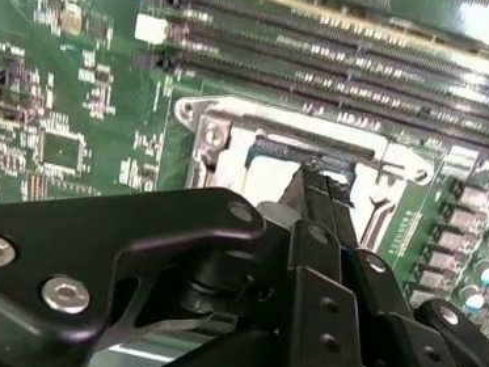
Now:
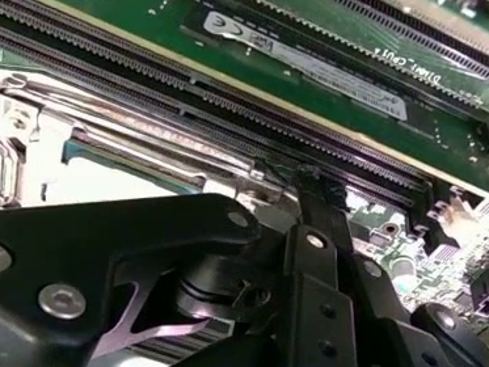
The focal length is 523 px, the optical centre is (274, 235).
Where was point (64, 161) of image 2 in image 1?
[247, 165]
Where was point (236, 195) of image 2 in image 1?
[380, 169]
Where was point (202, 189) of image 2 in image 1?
[351, 172]
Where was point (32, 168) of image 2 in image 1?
[219, 175]
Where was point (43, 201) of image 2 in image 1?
hidden
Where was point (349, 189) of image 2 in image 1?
[466, 147]
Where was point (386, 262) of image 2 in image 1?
out of view
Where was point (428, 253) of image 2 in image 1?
out of view
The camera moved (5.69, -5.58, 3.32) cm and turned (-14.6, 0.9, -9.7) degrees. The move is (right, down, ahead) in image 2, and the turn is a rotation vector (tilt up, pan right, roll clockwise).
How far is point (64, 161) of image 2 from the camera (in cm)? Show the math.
Same point in image 1: (247, 165)
Lens distortion: small
With the camera's turn undone = (247, 165) rotated by (14.6, -0.9, 9.7) degrees = (261, 17)
Parallax in x = 261 − 64 = 197 px
Pixels from centre = 261 − 274 = -13 px
Depth = (focal length × move right − pixels from centre × move ahead) / parallax = (523 × 5.69 − (-13) × 3.32) / 197 = (2975.87 − (-43.16)) / 197 = 3019.03 / 197 = 15.3 cm
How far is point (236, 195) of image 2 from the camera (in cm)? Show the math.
Same point in image 1: (380, 169)
Lens distortion: small
With the camera's turn undone = (380, 169) rotated by (14.6, -0.9, 9.7) degrees = (400, 47)
Parallax in x = 400 − 236 = 164 px
Pixels from centre = 400 − 274 = 126 px
Depth = (focal length × move right − pixels from centre × move ahead) / parallax = (523 × 5.69 − 126 × 3.32) / 164 = (2975.87 − 418.32) / 164 = 2557.55 / 164 = 15.6 cm
